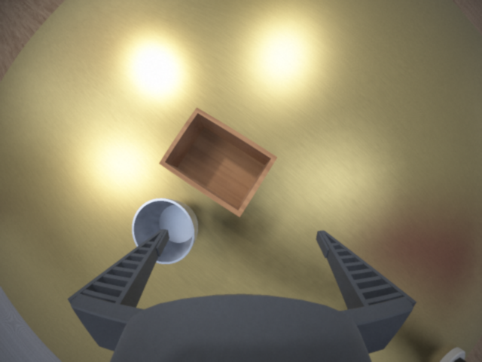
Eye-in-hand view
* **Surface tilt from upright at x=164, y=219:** 89°
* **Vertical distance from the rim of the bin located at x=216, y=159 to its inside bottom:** 3.8 cm
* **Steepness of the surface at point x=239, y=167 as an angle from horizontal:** 0°
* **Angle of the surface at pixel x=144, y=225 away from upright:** 6°
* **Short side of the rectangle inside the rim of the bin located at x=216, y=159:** 4.3 cm
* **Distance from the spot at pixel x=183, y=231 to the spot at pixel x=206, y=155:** 7.0 cm
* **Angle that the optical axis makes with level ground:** 87°
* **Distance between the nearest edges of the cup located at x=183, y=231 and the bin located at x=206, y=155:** 1.5 cm
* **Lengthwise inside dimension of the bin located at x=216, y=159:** 6.3 cm
